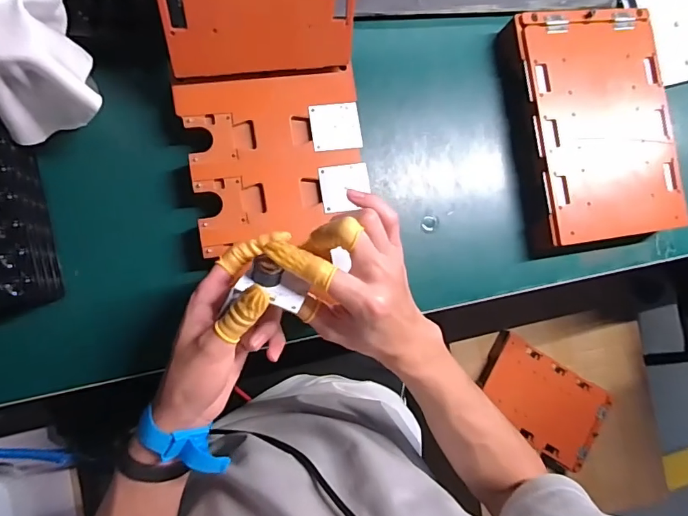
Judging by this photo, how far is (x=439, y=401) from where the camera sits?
397 mm

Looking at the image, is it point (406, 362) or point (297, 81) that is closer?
point (406, 362)

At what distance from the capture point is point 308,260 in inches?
12.50

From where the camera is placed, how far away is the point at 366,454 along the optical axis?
39.8cm

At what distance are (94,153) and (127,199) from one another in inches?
2.00

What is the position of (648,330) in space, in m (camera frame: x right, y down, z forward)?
(0.848, 0.201, 1.305)

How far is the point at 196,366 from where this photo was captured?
12.48 inches

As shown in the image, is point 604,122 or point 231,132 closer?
point 231,132

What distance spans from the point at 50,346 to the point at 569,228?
536mm

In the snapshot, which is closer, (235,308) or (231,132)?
(235,308)

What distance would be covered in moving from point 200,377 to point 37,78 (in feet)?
0.821

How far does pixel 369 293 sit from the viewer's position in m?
0.315

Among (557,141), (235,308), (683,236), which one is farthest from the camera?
(683,236)

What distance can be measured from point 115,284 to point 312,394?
250mm

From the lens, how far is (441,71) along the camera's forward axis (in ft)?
1.669

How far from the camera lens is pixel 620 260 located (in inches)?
21.40

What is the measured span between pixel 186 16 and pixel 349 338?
28.9cm

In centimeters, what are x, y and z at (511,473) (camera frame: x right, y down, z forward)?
(15.6, 20.1, 43.4)

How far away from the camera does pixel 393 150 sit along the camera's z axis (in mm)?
500

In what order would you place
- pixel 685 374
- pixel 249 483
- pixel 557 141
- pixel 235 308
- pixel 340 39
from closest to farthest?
pixel 235 308
pixel 249 483
pixel 340 39
pixel 557 141
pixel 685 374

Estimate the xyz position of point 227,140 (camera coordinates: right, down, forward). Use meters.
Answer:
(-0.108, -0.109, 0.426)

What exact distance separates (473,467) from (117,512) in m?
0.309

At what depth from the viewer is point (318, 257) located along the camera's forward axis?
1.047ft
